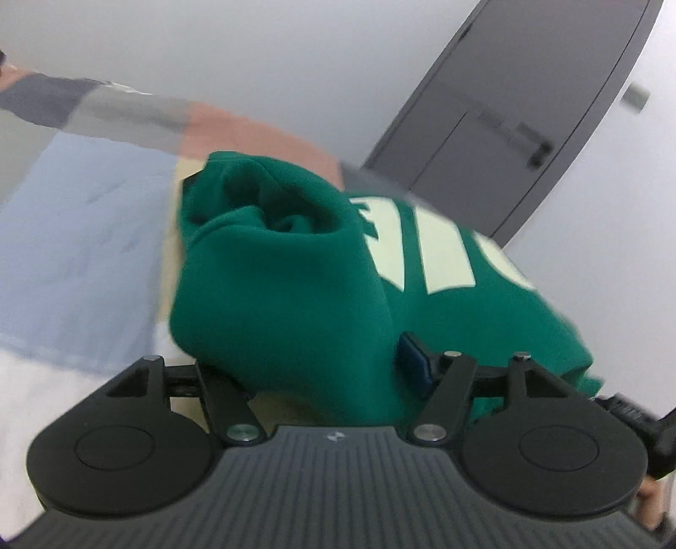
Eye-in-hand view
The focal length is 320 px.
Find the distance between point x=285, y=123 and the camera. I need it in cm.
Point x=285, y=123 sits about 140.6 centimetres away.

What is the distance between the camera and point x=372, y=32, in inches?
46.2 inches.

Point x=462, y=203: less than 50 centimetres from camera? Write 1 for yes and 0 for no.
0

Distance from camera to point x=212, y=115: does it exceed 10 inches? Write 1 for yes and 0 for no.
1

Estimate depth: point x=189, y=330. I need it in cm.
Maybe 9.0 centimetres.

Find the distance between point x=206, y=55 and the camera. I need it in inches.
Approximately 40.6 inches.

